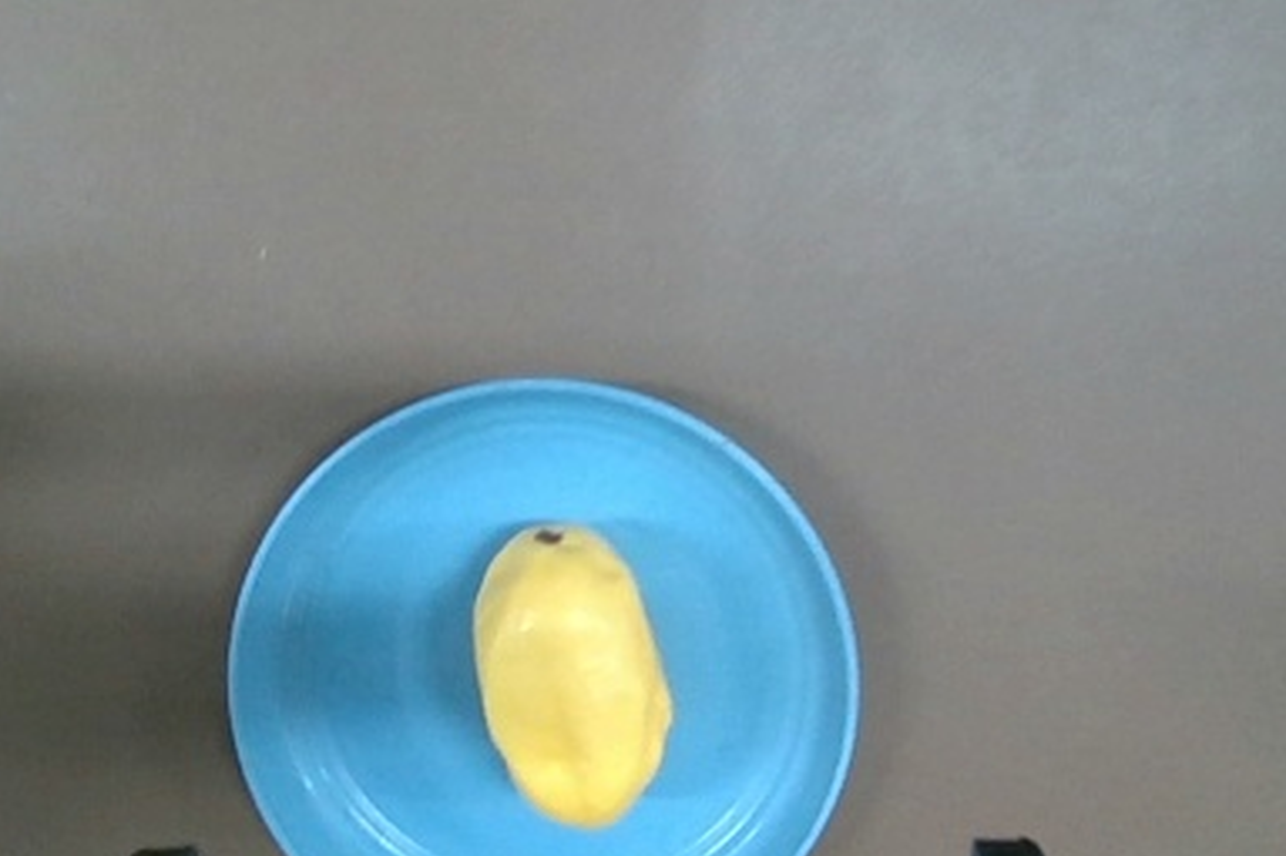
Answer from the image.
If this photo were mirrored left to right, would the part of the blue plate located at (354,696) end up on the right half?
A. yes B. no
A
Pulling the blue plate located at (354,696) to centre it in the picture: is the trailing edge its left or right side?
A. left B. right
A
